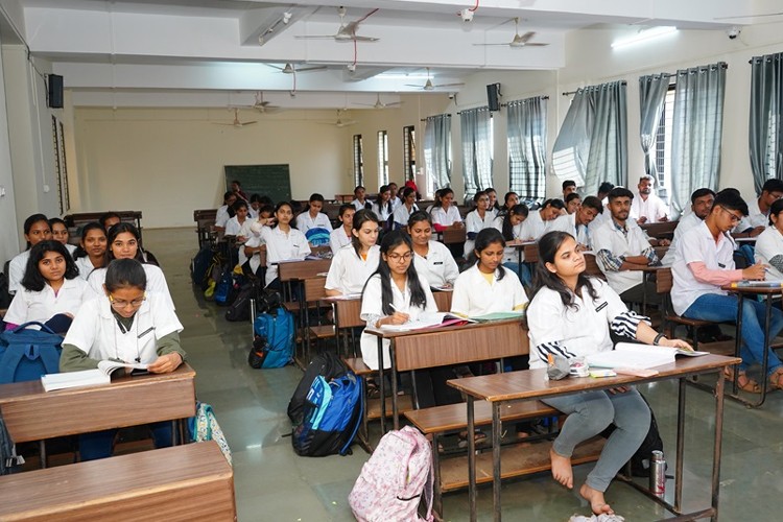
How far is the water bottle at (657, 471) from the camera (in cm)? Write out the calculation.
Opposite edges: (658, 450), (656, 496)
Physical span ≈ 19.2 cm
Span in pixels = sqrt((658 - 656)^2 + (496 - 450)^2) = 46 px
Focal length ≈ 690 px
Depth = focal length * physical span / span in pixels = 690 * 19.2 / 46 = 288.0 cm
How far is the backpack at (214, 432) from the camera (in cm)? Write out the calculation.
Opposite edges: (202, 402), (231, 465)
Physical span ≈ 30.5 cm
Span in pixels = sqrt((231 - 202)^2 + (465 - 402)^2) = 69 px
Depth = focal length * physical span / span in pixels = 690 * 30.5 / 69 = 305.0 cm
